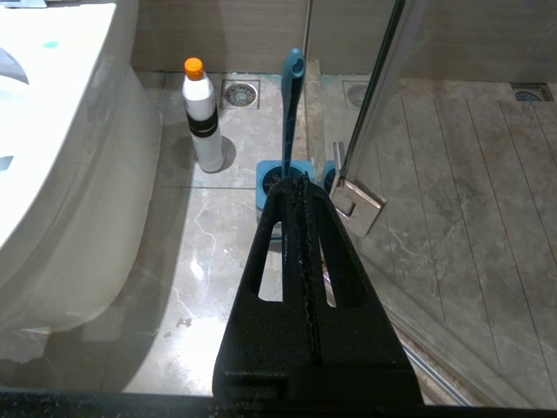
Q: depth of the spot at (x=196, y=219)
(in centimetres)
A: 73.7 centimetres
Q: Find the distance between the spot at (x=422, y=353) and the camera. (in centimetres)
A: 60.1 centimetres
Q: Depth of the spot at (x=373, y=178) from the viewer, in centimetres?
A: 39.9 centimetres
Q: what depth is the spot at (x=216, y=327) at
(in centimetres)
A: 64.4 centimetres
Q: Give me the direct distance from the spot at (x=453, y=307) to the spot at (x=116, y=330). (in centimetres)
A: 58.2 centimetres
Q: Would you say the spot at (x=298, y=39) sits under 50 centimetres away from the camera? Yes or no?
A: no
